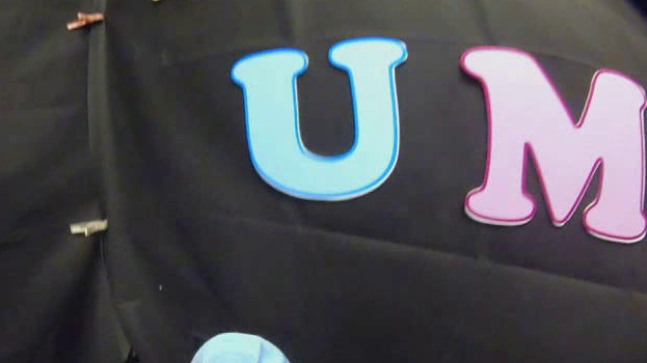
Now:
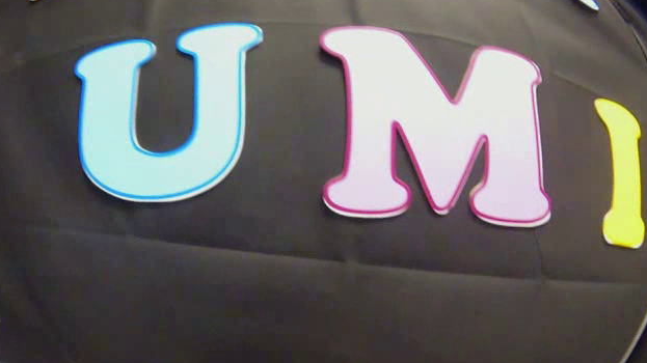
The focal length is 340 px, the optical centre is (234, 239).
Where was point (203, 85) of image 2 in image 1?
[359, 98]
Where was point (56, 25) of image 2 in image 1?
[196, 28]
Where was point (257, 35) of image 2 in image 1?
[402, 52]
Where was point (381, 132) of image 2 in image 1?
[515, 150]
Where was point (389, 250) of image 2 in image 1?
[514, 253]
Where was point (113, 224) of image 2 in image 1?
[283, 215]
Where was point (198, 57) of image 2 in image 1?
[352, 71]
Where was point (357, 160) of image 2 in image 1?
[494, 174]
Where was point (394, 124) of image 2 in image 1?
[526, 144]
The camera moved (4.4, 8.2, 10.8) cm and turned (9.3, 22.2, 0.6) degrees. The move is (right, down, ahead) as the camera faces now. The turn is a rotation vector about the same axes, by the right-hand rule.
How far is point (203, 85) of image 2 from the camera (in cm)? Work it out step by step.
Match in image 1: (359, 98)
Lens distortion: too large to triangulate
Estimated depth ≈ 45.7 cm
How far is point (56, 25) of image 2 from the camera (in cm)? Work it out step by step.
Match in image 1: (196, 28)
Lens distortion: too large to triangulate
Estimated depth ≈ 51.9 cm
